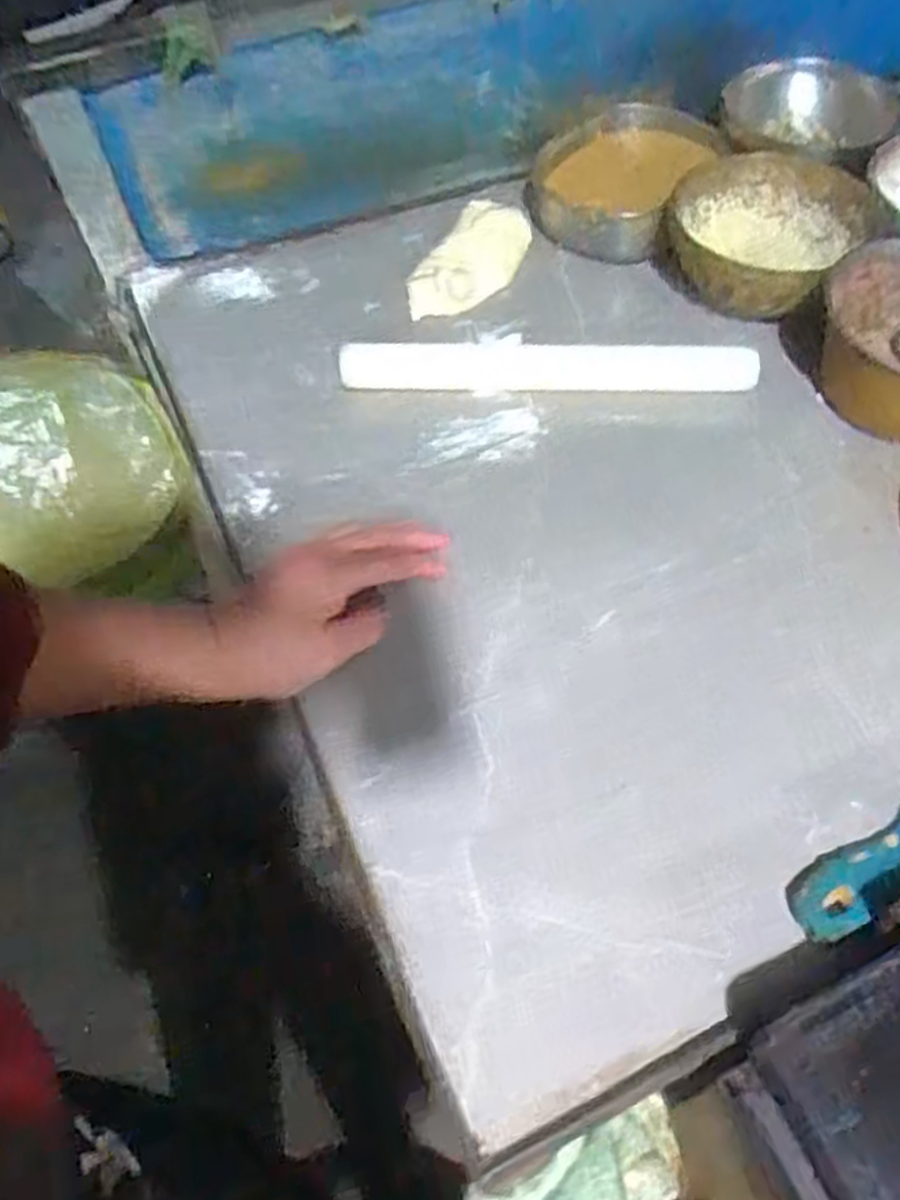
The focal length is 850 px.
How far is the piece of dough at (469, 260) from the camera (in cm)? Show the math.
Endpoints: (510, 204), (414, 321)
Real size ≈ 12.0 cm
Size in pixels = √((510 - 414)² + (321 - 204)²) = 151 px
Distance from the camera = focal length × real size / size in pixels = 850 × 12.0 / 151 = 67.5 cm
